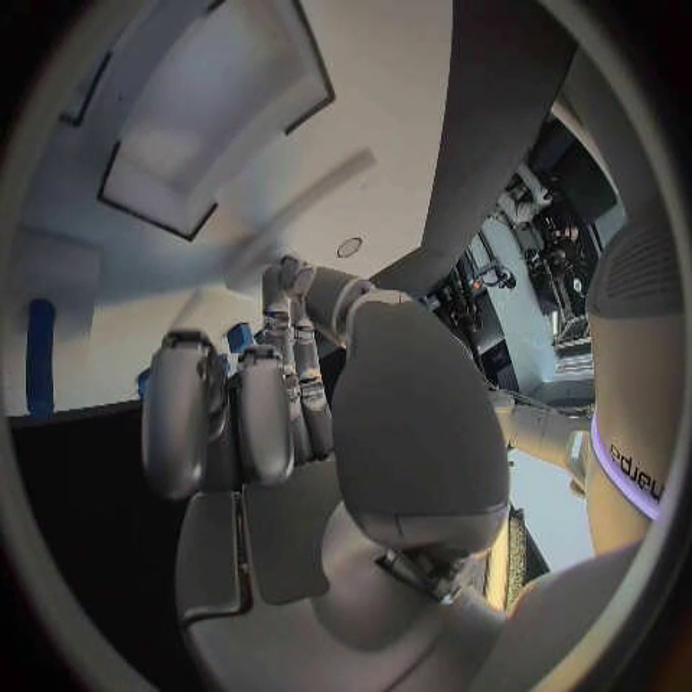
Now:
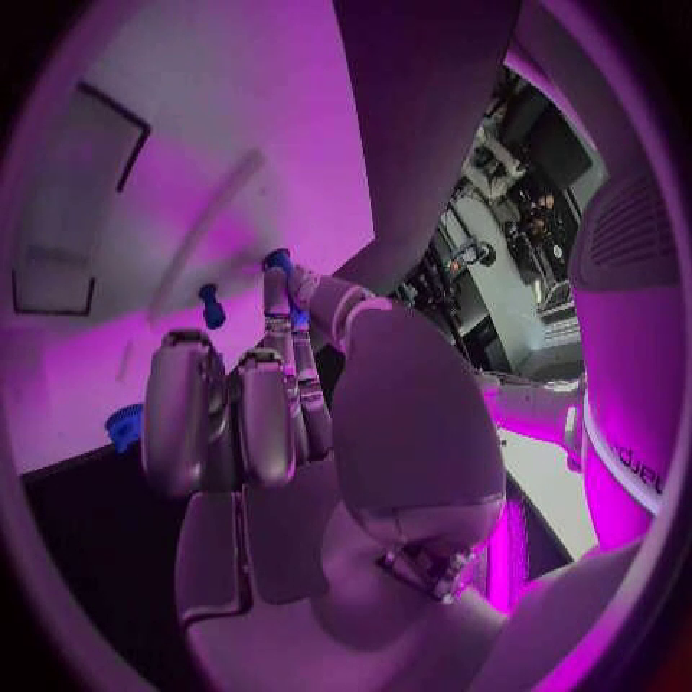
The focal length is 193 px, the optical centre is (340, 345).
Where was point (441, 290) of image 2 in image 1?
[465, 306]
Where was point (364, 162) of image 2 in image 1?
[432, 180]
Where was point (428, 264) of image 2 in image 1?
[454, 279]
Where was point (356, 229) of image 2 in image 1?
[410, 235]
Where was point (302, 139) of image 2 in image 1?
[399, 151]
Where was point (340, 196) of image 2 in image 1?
[409, 204]
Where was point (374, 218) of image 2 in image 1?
[425, 228]
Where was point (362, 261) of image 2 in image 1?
[404, 265]
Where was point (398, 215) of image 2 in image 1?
[443, 229]
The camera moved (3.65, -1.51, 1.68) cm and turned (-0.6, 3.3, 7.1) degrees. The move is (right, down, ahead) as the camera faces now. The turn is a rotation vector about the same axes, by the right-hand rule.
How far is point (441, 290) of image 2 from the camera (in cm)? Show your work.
Match in image 1: (465, 306)
Lens distortion: too large to triangulate
Estimated depth: about 52.7 cm
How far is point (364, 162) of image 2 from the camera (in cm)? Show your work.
Match in image 1: (432, 180)
Lens distortion: too large to triangulate
Estimated depth: about 10.7 cm
